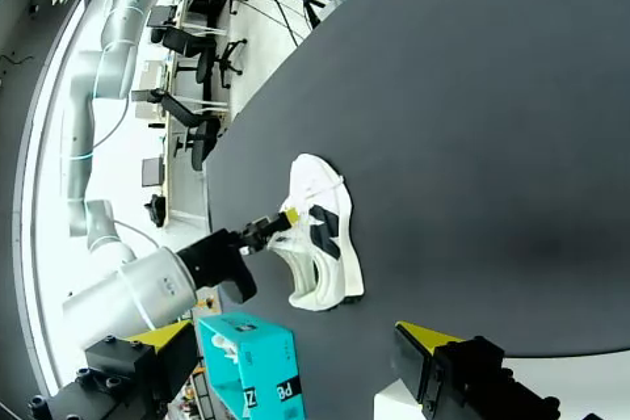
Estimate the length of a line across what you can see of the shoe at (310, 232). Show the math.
Actual size ≈ 28.2 cm
Endpoints: (300, 156), (322, 310)
Apparent size = √((322 − 300)² + (310 − 156)²) = 156 px
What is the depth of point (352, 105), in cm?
46.5
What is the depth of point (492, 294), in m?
0.27
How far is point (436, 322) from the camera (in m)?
0.34
